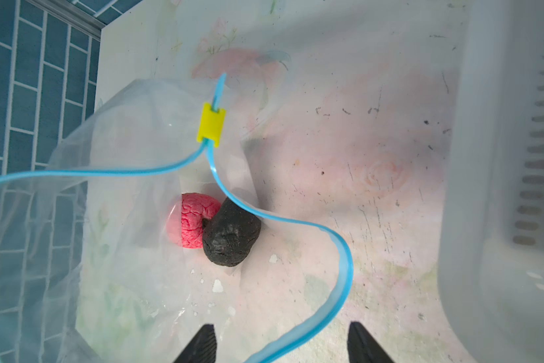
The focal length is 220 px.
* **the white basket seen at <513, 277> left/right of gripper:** right
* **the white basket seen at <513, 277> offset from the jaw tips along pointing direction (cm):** 5
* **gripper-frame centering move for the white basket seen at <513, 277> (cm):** right: 16, down: 2
